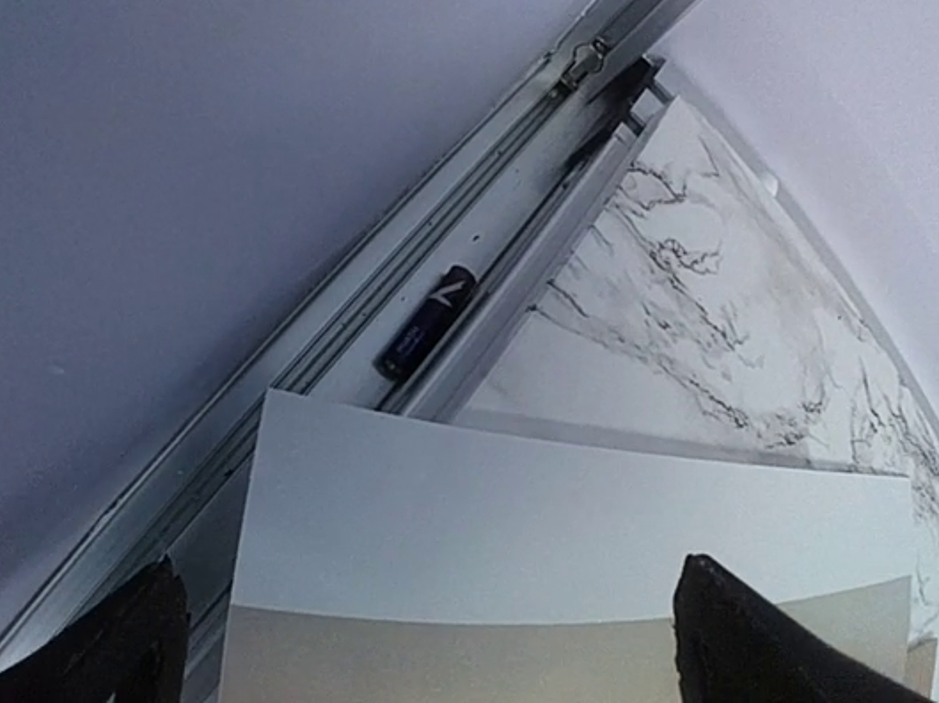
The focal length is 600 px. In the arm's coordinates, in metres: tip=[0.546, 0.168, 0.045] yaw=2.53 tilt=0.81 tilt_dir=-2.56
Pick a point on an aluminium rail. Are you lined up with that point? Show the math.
Aluminium rail: at (378, 279)
Where the gripper would land, going straight down: (367, 568)
Gap right in the picture ≈ 0.018 m
Gap up in the picture ≈ 0.088 m
Picture right, in the arm's axes = (cos(yaw), sin(yaw)) = (cos(2.53), sin(2.53)) = (-0.819, 0.574)
Picture up, in the arm's axes = (-sin(yaw), cos(yaw)) = (-0.574, -0.819)
Move = gap right · picture right + gap up · picture up = 0.018 · (-0.819, 0.574) + 0.088 · (-0.574, -0.819) = (-0.065, -0.062) m
New position = tip + move = (0.546, 0.168) + (-0.065, -0.062) = (0.481, 0.106) m
Distance to move = √((-0.065)² + (-0.062)²) = 0.090 m
Lined up (within 0.02 m)? 0.090 ≥ 0.02, so no
